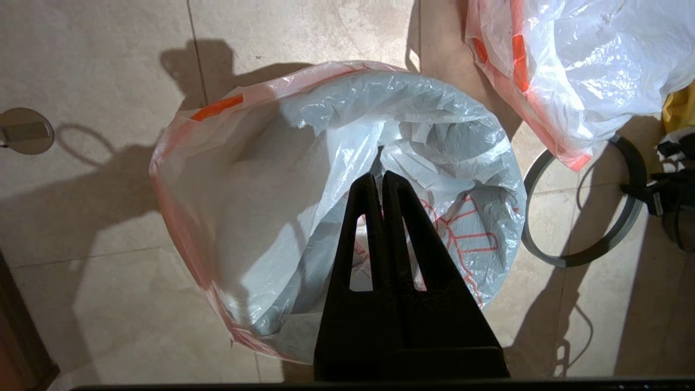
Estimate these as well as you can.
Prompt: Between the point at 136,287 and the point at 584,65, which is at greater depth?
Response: point at 136,287

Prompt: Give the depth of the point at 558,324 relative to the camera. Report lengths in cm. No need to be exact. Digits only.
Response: 75

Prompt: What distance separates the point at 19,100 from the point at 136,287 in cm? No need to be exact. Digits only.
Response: 29

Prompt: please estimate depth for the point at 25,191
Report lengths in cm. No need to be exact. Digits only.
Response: 48

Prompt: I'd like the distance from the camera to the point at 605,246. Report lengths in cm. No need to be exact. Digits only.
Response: 70

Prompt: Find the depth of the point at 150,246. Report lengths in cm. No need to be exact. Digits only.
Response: 53

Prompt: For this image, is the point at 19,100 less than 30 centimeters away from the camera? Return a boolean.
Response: False

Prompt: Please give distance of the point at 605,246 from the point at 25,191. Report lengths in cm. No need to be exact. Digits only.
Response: 99

